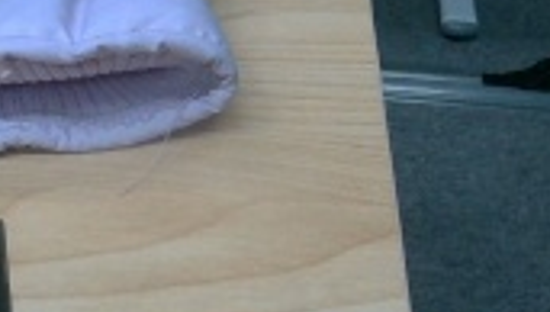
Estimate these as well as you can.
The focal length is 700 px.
For this image, is the camera closer to the point at [545, 287] or not, when compared with the point at [532, 117]? Yep.
What's the distance to the point at [46, 300] from the camera position? [metres] Digits only. 0.149
Which is the closer of the two, the point at [91, 133] or the point at [30, 287]? point at [30, 287]
camera to the point at [503, 252] longer than camera to the point at [123, 149]? Yep.
